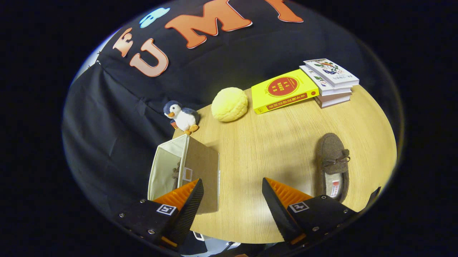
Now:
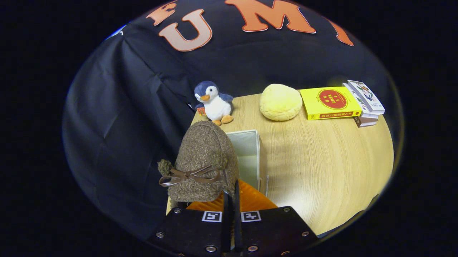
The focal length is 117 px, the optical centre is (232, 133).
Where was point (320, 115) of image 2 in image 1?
[268, 107]
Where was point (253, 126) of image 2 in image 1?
[211, 130]
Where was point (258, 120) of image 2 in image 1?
[216, 124]
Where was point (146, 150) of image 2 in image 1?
[144, 162]
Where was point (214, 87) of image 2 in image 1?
[175, 105]
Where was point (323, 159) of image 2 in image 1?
[272, 151]
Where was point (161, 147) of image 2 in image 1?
hidden
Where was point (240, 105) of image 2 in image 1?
[205, 113]
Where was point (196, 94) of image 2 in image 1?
[164, 113]
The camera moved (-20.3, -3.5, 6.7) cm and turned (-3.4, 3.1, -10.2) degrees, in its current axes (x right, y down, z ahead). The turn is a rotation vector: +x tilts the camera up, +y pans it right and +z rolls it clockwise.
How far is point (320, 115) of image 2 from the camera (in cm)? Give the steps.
Match in image 1: (268, 107)
Lens distortion: too large to triangulate
Depth by eye ≈ 35.2 cm
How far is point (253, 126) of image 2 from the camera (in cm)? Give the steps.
Match in image 1: (211, 130)
Lens distortion: small
Without the rotation = (211, 130) rotated by (3.4, -3.1, 10.2) degrees = (206, 119)
Disparity in x = 206 - 253 = -47 px
Pixels from centre = 206 - 232 = -26 px
Depth = (focal length · move right - pixels from centre · move ahead) / disparity = (117 · (-20.3) - (-26) · 6.7) / (-47) = (-2375.1 - (-174.2)) / (-47) = -2200.9 / (-47) = 46.8 cm
